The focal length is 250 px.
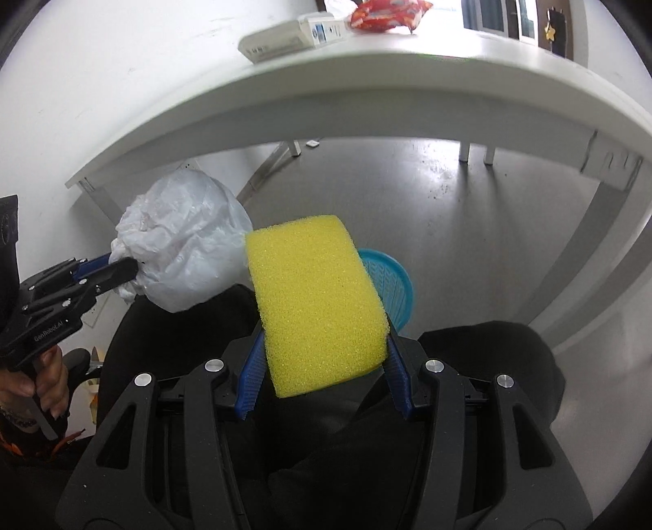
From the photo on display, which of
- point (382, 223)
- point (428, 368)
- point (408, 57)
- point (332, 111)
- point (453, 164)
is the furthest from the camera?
point (453, 164)

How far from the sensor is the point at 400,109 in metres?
0.129

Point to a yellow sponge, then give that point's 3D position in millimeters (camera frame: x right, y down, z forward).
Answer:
(316, 302), at (-4, 19, 106)

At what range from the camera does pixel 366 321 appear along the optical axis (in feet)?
0.324

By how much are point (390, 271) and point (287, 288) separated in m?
0.487

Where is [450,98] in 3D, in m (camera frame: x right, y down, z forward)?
(0.072, -0.091, 0.108)

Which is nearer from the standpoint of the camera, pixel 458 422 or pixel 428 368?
pixel 458 422

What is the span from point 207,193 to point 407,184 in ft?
3.425

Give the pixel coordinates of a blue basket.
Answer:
(391, 285)

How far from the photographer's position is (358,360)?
91mm

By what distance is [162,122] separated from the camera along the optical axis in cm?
17.2

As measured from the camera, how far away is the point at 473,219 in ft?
2.827

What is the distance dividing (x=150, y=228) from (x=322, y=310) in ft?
0.469

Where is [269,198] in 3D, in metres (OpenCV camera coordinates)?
(-0.281, -0.295, 1.213)

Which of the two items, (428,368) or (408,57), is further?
(408,57)

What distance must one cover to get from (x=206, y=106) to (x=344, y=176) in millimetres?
1091

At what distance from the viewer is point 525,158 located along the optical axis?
1020 millimetres

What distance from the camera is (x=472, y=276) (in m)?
0.726

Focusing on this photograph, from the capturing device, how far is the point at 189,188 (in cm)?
16.4
